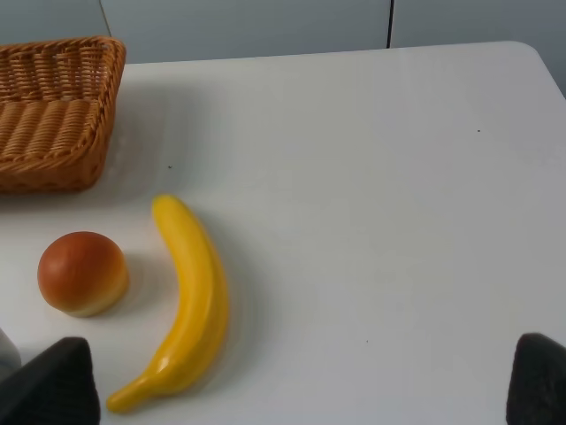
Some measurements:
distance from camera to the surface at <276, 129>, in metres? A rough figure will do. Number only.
0.57
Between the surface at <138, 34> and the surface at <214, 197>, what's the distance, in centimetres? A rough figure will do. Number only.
39
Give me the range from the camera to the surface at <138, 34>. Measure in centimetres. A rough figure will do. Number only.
77
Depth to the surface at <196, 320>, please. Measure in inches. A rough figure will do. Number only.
15
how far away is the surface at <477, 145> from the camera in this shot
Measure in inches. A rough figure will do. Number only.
21
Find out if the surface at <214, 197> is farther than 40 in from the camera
No
